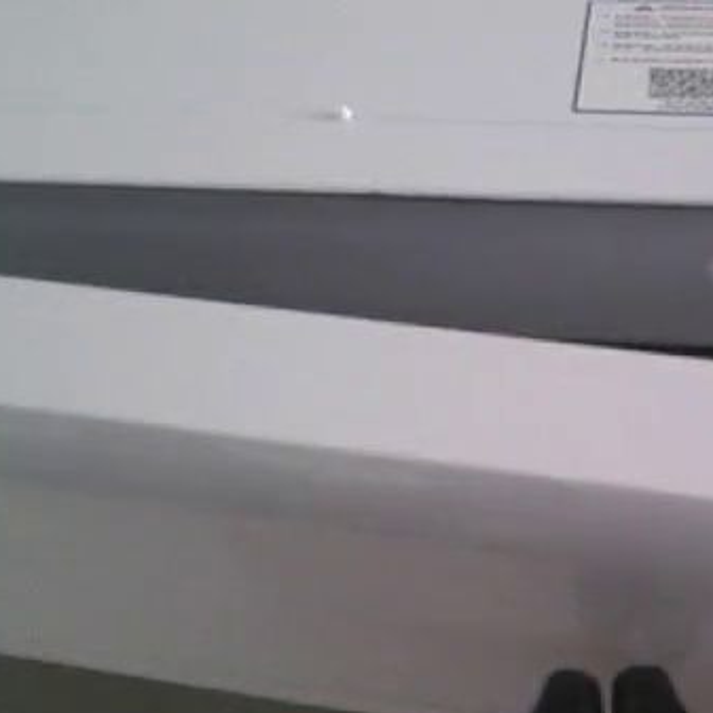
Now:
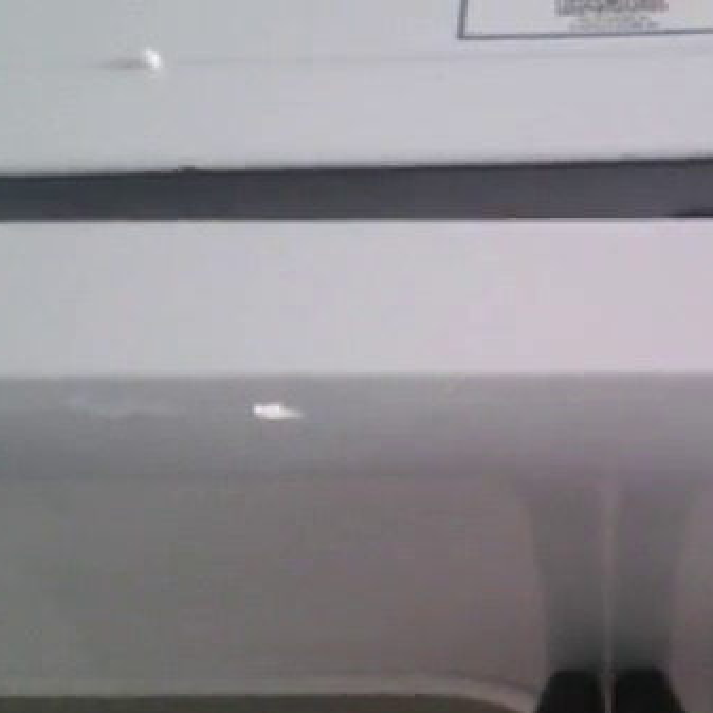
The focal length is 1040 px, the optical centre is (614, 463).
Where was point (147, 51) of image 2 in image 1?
[343, 108]
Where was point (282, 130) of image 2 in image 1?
[441, 170]
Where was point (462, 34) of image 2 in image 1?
[575, 108]
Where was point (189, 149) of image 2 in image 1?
[373, 179]
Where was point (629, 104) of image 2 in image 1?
[700, 166]
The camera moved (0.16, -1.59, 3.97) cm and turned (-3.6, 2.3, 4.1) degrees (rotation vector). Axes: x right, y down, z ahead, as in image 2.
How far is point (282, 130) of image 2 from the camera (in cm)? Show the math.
Same point in image 1: (441, 170)
Lens distortion: small
Corrected for the turn = (441, 170) rotated by (3.6, -2.3, -4.1) degrees = (370, 111)
Parallax in x = 370 − 282 = 88 px
Pixels from centre = 370 − 614 = -244 px
Depth = (focal length × move right − pixels from centre × move ahead) ÷ parallax = (1040 × 0.16 − (-244) × 3.97) ÷ 88 = (166.4 − (-968.68)) ÷ 88 = 1135.08 ÷ 88 = 12.9 cm
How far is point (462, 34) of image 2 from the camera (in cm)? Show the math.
Same point in image 1: (575, 108)
Lens distortion: small
Corrected for the turn = (575, 108) rotated by (3.6, -2.3, -4.1) degrees = (503, 38)
Parallax in x = 503 − 462 = 41 px
Pixels from centre = 503 − 614 = -111 px
Depth = (focal length × move right − pixels from centre × move ahead) ÷ parallax = (1040 × 0.16 − (-111) × 3.97) ÷ 41 = (166.4 − (-440.67)) ÷ 41 = 607.07 ÷ 41 = 14.8 cm
